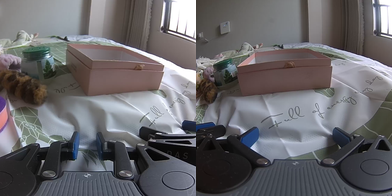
Q1. Estimate the distance between the camera and the bedspread @ (104, 108). Use metres. Round it.
A1. 0.20

Q2. Estimate the distance between the camera and point (113, 15). Use metres. Round it.
A2. 1.66

Q3. Camera distance of point (41, 143), in metres? Round it.
A3. 0.14

